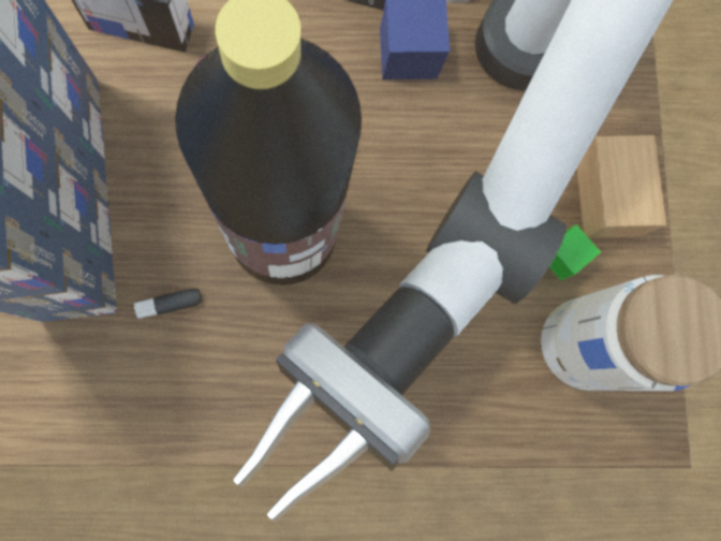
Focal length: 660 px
By my estimate, the block at (573,253) is 524 mm from the camera.
The jar at (641,336) lies at roughly 402 mm from the camera.
The distance separating the jar at (641,336) and the bottle at (270,140) is roughly 260 mm.
Looking through the camera, point (214,137) is about 277 mm away.
Looking at the bottle at (270,140) and point (343,406), the one further back is point (343,406).
From the block at (573,253) to point (77,211) it is 371 mm.
The image puts point (405,46) at a depth of 522 mm.
Point (315,484) lies at roughly 370 mm from the camera.
